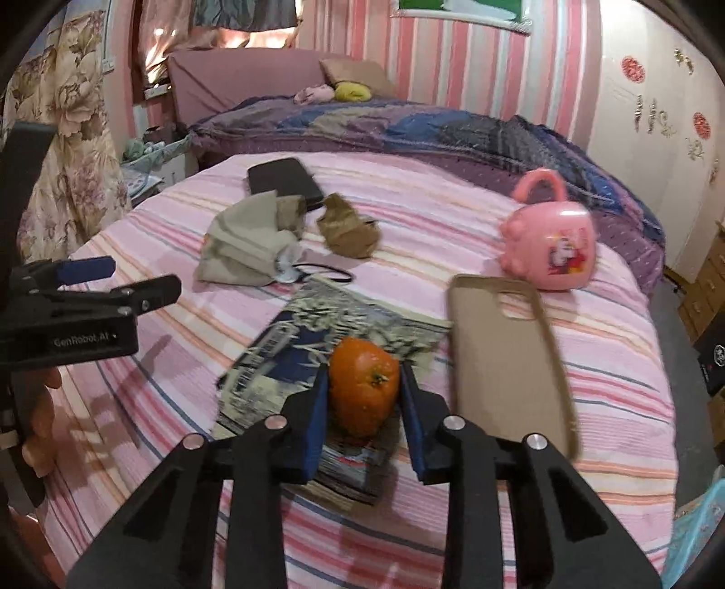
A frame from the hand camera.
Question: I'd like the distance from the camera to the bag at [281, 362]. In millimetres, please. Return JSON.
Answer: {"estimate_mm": 136}

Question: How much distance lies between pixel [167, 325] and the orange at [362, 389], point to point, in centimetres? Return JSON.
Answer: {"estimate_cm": 15.7}

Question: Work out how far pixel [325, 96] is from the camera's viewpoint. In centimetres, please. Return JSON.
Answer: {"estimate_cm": 142.5}

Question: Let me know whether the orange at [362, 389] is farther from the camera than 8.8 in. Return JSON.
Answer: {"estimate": false}

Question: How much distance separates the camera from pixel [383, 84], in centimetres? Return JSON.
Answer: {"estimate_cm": 203.6}

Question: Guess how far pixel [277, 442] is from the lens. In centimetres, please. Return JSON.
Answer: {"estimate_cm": 6.9}

